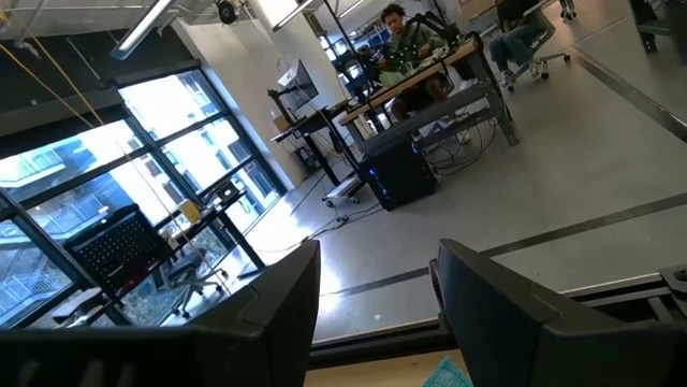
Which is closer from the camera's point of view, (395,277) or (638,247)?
(638,247)

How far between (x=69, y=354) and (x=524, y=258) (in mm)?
1733

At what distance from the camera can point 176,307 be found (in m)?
3.102

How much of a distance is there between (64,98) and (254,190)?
84.56 inches

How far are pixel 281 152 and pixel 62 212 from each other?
96.54 inches

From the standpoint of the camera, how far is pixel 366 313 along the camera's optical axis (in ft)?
6.106

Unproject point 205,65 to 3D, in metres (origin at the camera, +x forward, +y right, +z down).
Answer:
(4.242, -1.762, -1.581)

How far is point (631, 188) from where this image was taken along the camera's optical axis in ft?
5.093

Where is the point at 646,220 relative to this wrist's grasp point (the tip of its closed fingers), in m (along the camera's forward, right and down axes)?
(1.247, 1.158, 0.086)

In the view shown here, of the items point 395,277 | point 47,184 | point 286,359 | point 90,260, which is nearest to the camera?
point 286,359

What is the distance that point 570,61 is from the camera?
3.469 m

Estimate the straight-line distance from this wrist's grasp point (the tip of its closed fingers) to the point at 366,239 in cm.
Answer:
250.3

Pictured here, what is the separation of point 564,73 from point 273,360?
4025 mm

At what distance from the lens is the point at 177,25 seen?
4.091 m

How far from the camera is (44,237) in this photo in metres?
2.843

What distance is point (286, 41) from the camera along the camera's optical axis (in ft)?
13.140

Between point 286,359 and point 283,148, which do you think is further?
point 283,148

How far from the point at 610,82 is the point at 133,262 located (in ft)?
12.225

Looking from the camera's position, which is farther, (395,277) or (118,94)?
(118,94)

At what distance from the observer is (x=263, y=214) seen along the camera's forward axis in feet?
14.545

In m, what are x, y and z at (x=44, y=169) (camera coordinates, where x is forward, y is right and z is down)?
(3.056, -2.704, -0.222)

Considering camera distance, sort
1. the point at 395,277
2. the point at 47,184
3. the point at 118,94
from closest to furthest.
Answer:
the point at 395,277 → the point at 47,184 → the point at 118,94

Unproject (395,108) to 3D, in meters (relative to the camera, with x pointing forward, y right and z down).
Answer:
(2.803, 0.370, -0.693)

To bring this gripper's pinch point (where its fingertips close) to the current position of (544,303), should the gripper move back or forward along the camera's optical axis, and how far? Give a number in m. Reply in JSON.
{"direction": "back", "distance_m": 0.044}

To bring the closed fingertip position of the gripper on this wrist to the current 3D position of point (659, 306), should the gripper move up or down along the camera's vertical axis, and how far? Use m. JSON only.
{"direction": "down", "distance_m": 0.060}

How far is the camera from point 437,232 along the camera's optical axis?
2.136 metres

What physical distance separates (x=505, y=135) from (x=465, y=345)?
299.1cm
